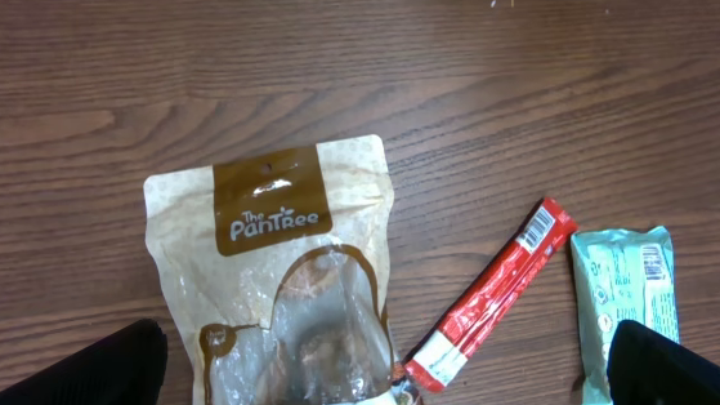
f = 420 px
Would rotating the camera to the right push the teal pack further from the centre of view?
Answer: no
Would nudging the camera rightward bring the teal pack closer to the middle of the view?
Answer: yes
